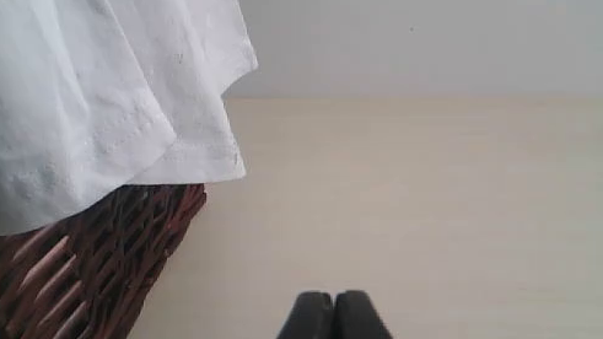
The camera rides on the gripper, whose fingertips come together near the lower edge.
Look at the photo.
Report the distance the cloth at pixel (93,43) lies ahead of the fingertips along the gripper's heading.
11.9 centimetres
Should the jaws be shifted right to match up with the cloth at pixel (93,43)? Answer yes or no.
No
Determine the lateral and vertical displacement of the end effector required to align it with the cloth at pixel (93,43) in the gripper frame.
Left: 8.4 centimetres and up: 3.9 centimetres
